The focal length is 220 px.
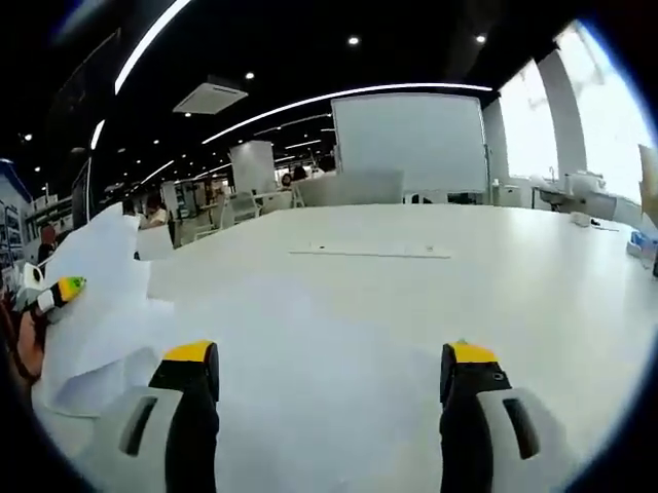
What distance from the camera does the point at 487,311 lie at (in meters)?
0.17

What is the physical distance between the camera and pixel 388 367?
14.2cm

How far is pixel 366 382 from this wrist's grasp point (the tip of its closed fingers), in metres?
0.04

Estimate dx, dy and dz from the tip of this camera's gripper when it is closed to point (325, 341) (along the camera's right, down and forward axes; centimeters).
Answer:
(-1.5, 2.6, 5.3)

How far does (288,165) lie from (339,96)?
262.3 centimetres

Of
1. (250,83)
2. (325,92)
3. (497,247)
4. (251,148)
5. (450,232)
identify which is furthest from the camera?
(251,148)

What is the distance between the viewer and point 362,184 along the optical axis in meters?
1.02

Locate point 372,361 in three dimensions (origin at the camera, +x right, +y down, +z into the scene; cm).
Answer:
(3.4, 8.7, 15.1)

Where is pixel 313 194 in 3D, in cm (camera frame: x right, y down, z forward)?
(-15.3, -50.6, 194.5)

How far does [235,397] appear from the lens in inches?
4.78

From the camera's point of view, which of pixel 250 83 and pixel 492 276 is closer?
pixel 492 276

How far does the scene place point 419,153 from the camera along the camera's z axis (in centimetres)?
104.3

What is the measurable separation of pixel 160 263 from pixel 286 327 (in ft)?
1.68

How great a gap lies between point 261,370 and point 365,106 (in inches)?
50.03

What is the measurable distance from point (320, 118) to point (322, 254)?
18.880 ft

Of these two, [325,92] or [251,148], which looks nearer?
[325,92]

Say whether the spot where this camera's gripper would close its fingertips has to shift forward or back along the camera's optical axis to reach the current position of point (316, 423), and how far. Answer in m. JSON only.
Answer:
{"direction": "back", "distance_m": 0.025}

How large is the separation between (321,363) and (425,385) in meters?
0.08

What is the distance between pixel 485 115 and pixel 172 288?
591.2cm

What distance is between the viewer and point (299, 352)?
0.555 feet

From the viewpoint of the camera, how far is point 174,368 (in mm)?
66

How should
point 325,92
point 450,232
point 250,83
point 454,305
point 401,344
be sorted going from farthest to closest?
1. point 325,92
2. point 250,83
3. point 450,232
4. point 454,305
5. point 401,344

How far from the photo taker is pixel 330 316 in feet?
0.71

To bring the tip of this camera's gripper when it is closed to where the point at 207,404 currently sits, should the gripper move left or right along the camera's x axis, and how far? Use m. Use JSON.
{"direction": "left", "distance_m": 0.059}

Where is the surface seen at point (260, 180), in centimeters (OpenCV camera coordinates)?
(-188.5, -189.7, 549.9)

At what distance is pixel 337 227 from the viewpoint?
585mm

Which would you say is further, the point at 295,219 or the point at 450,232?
the point at 295,219
